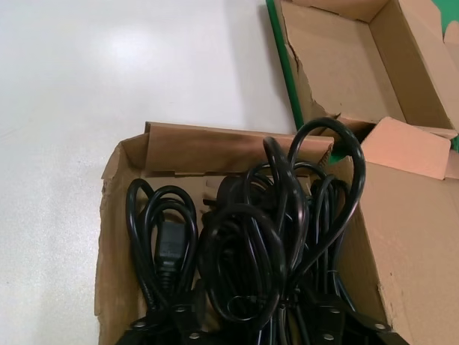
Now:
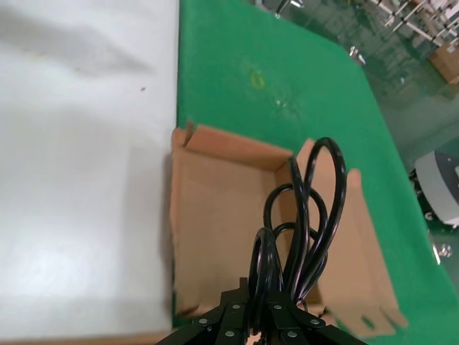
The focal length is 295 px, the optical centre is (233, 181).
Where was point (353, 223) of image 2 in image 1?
[458, 76]
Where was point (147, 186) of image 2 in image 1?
[249, 31]
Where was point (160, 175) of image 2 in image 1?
[258, 23]
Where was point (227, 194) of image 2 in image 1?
[327, 41]
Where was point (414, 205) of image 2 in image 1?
out of view
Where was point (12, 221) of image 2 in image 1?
[135, 57]
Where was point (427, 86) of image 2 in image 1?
out of view
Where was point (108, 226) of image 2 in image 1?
[222, 65]
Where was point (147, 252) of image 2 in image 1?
[263, 89]
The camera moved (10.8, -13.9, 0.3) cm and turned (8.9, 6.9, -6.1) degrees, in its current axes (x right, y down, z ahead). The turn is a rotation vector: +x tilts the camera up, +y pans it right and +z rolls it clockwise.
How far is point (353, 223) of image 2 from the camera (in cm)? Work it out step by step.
In image 1: (458, 76)
Lens distortion: small
Without the rotation = (458, 76) rotated by (-8.9, -6.9, 6.1) degrees = (406, 151)
Shift in y = 151 - 223 = -72 px
Pixels from centre = 151 - 181 = -30 px
Depth = (focal length * move down - pixels from centre * move ahead) / shift = (295 * (-13.9) - (-30) * 0.3) / (-72) = (-4100.5 - (-9)) / (-72) = -4091.5 / (-72) = 56.8 cm
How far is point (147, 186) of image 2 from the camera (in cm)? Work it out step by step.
In image 1: (249, 31)
Lens distortion: small
Without the rotation = (249, 31) rotated by (-8.9, -6.9, 6.1) degrees = (226, 86)
Shift in y = 86 - 186 = -100 px
Pixels from centre = 86 - 181 = -95 px
Depth = (focal length * move down - pixels from centre * move ahead) / shift = (295 * (-13.9) - (-95) * 0.3) / (-100) = (-4100.5 - (-28.5)) / (-100) = -4072 / (-100) = 40.7 cm
